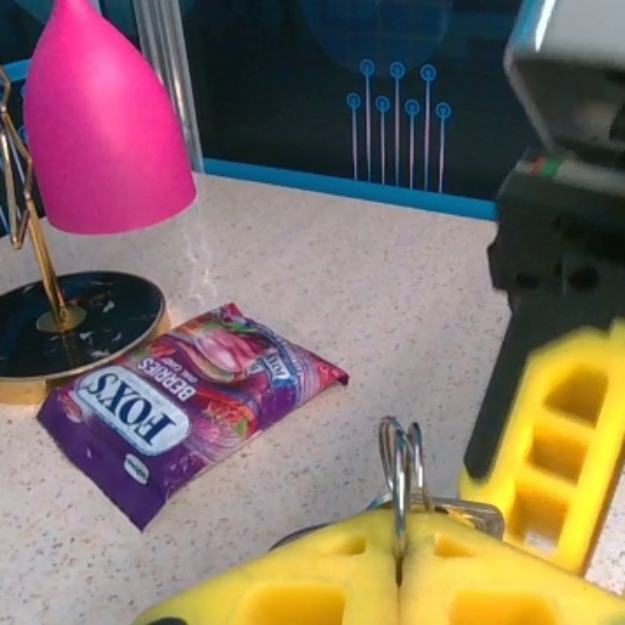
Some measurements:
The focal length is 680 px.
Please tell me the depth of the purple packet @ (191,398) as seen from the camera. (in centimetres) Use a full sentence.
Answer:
From the lens, the purple packet @ (191,398) is about 41.9cm away.
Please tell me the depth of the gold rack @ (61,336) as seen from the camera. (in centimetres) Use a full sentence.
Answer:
From the lens, the gold rack @ (61,336) is about 49.9cm away.
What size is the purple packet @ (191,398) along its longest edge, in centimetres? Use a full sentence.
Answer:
Physically, the purple packet @ (191,398) is about 15.2cm in length.
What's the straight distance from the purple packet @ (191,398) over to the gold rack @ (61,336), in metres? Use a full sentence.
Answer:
Between the purple packet @ (191,398) and the gold rack @ (61,336), the distance is 0.148m.
